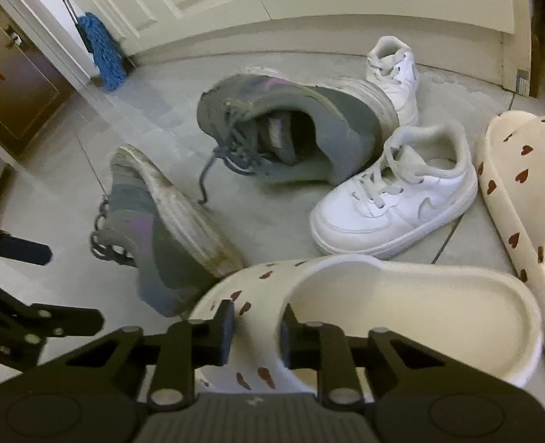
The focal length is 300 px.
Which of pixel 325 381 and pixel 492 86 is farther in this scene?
pixel 492 86

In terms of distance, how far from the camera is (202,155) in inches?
16.47

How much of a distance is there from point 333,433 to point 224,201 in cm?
30.9

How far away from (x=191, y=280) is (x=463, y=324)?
193 millimetres

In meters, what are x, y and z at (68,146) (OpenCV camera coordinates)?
(-0.756, -0.292, 0.920)

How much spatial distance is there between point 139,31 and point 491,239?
108.2cm

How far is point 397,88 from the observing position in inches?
10.62

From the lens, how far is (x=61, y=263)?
45.0 centimetres

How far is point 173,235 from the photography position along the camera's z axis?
23.1 centimetres

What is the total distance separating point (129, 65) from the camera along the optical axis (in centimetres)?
114.9

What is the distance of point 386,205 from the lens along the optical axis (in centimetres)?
20.8

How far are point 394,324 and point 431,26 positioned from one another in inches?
13.67

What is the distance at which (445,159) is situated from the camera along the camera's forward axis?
20.1cm

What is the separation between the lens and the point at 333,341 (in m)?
0.08

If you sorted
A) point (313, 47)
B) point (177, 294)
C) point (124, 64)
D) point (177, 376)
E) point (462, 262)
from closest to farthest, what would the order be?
point (177, 376) < point (462, 262) < point (177, 294) < point (313, 47) < point (124, 64)

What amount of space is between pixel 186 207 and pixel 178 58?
839 millimetres

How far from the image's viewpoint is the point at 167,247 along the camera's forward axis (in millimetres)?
228

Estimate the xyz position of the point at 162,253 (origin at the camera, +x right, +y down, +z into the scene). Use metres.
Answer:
(-0.086, 0.025, 0.227)

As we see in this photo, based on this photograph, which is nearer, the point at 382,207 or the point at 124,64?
the point at 382,207

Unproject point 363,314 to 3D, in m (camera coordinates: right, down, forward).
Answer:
(0.048, 0.048, 0.148)

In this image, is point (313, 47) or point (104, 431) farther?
point (313, 47)

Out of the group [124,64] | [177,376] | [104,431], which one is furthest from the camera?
[124,64]

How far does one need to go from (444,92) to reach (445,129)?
15.4 cm
